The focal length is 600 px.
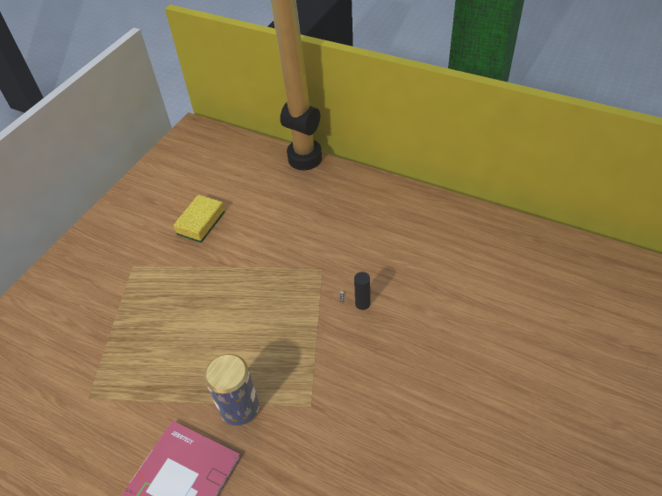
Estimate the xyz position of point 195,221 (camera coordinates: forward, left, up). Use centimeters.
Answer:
(123.0, 27.5, 5.5)

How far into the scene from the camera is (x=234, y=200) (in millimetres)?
1308

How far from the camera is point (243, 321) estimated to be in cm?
110.5

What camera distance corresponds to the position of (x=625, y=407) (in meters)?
0.961

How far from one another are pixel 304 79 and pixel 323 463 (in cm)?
71.9

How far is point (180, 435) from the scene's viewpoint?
37.71 inches

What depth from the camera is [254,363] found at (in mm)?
1047

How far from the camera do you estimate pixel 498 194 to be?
4.185 ft

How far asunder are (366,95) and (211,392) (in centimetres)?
68.4

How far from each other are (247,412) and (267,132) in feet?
2.480

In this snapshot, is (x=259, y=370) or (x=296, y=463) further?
(x=259, y=370)

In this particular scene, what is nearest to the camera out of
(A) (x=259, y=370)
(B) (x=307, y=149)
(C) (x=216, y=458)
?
(C) (x=216, y=458)

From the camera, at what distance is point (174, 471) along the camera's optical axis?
3.023 feet

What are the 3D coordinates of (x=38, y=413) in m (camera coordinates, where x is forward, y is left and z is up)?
(1.009, 0.489, -0.276)

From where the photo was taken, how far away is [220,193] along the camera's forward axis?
132.4cm

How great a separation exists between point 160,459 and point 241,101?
84.8cm

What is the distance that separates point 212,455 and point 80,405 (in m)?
0.258

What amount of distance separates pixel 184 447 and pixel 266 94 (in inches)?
31.51

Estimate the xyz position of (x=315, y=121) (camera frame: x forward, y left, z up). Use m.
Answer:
(1.282, 0.033, 0.269)

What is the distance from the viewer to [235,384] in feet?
2.914

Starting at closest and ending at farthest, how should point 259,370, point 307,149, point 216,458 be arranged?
point 216,458 → point 259,370 → point 307,149
